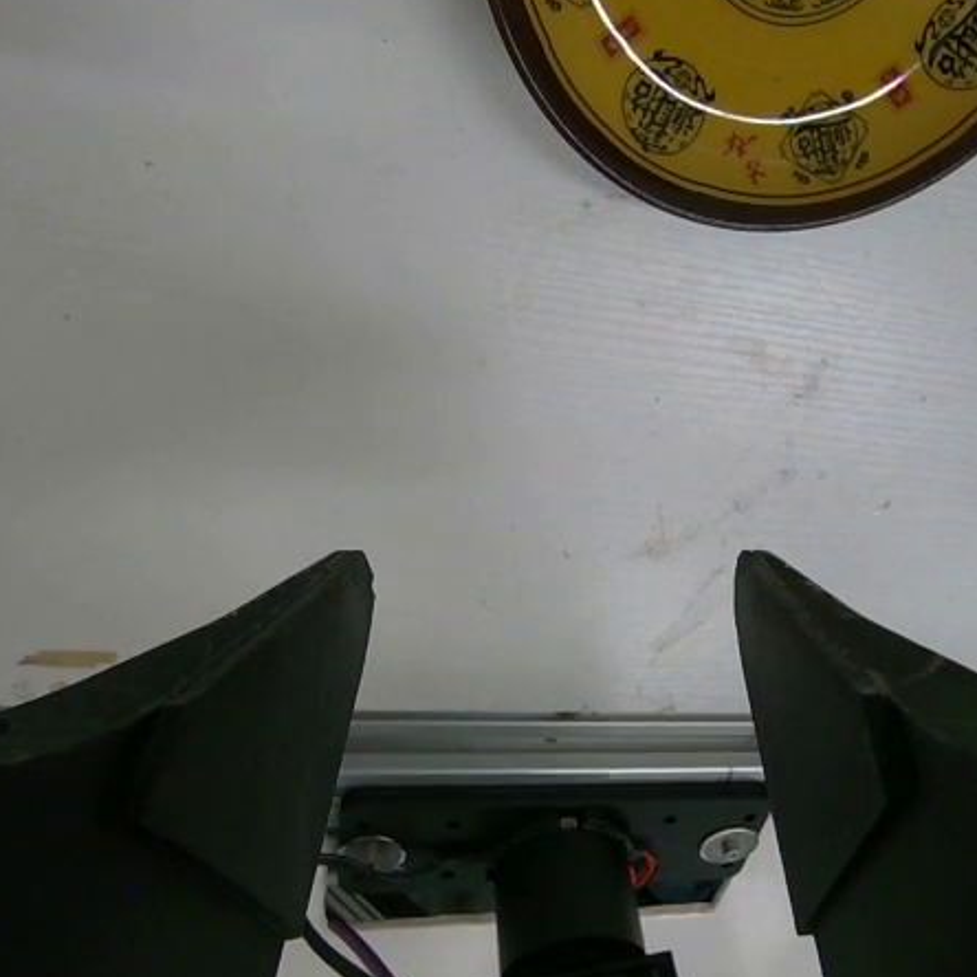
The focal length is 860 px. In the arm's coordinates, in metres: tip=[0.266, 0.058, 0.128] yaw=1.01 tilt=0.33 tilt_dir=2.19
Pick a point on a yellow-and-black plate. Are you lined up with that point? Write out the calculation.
Yellow-and-black plate: pixel (753, 78)
Spot straight below the gripper: (507, 307)
Gap right in the picture ~ 0.064 m
Gap up in the picture ~ 0.060 m
Picture right, in the arm's axes = (cos(yaw), sin(yaw)) = (cos(1.01), sin(1.01)) = (0.532, 0.847)
Picture up, in the arm's axes = (-sin(yaw), cos(yaw)) = (-0.847, 0.532)
Move = gap right * picture right + gap up * picture up = 0.064 * (0.532, 0.847) + 0.060 * (-0.847, 0.532) = (-0.017, 0.086) m
Goal = tip + move = (0.266, 0.058) + (-0.017, 0.086) = (0.249, 0.144) m
Length of the move = sqrt((-0.017)**2 + 0.086**2) = 0.088 m
Lined up (within 0.02 m)? 0.088 >= 0.02, so no
